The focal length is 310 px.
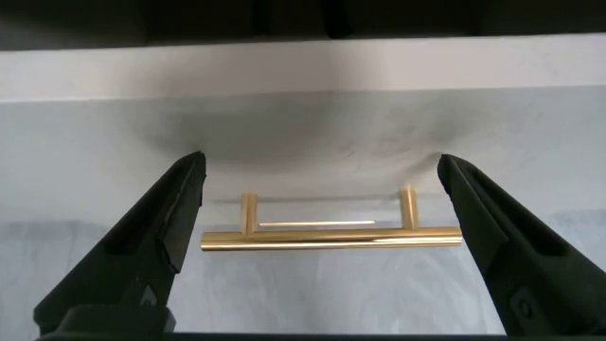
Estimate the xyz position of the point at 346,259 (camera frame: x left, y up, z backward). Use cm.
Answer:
(-9.1, -17.9, -62.7)

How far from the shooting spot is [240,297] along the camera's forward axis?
0.62 metres

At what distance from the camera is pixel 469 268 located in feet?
2.00

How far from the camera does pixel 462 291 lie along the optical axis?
1.946 ft

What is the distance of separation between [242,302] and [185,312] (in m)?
0.12

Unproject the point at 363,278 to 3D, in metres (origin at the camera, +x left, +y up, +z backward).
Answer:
(-0.123, -0.213, -0.613)

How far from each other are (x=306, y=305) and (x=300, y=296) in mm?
19

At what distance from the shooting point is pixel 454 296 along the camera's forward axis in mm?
590

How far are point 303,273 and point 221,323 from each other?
0.615 feet

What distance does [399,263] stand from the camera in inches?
24.31

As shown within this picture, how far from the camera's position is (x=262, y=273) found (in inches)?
24.81

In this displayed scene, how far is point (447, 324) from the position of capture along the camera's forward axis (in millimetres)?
574

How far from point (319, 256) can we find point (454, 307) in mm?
274

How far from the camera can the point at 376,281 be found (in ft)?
2.00

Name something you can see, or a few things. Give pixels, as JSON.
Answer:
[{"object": "handle", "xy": [330, 236]}]
